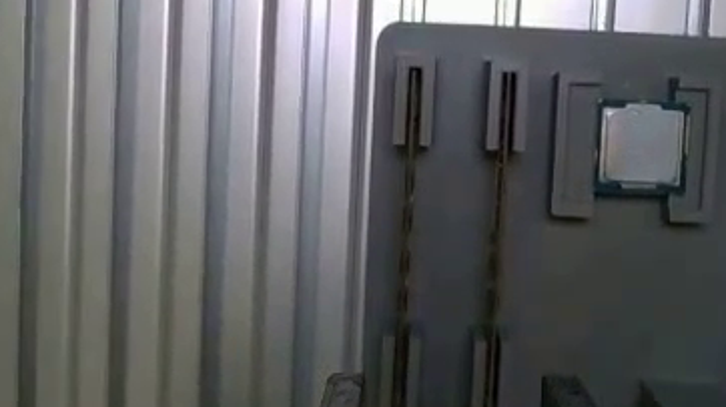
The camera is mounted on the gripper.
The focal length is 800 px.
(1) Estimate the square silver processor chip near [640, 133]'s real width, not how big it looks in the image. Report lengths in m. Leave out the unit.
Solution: 0.034
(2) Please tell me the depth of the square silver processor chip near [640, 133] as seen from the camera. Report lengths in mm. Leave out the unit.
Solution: 309
